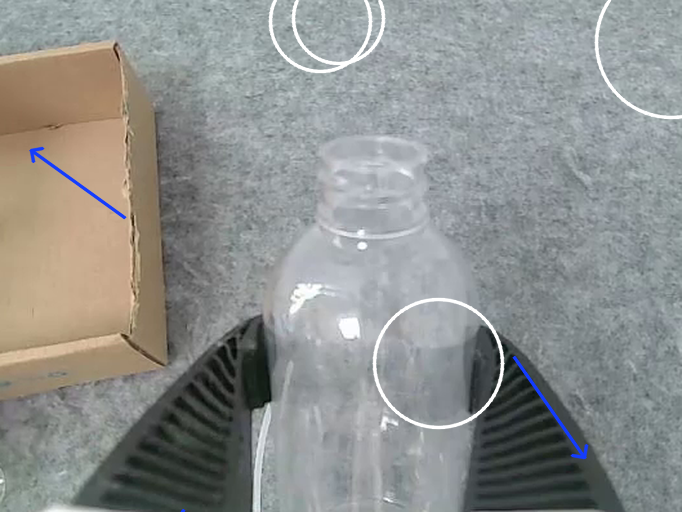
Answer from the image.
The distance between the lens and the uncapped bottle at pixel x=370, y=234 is 13 centimetres.
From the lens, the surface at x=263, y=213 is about 30 centimetres away.
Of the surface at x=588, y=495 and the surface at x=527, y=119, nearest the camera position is the surface at x=588, y=495.
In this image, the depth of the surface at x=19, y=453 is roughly 27 centimetres.
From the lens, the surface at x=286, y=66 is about 34 centimetres away.
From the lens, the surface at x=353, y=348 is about 13 centimetres away.
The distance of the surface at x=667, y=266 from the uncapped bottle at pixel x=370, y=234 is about 21 centimetres.
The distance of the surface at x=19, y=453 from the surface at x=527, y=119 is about 30 centimetres.
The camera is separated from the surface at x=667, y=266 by 28 centimetres.
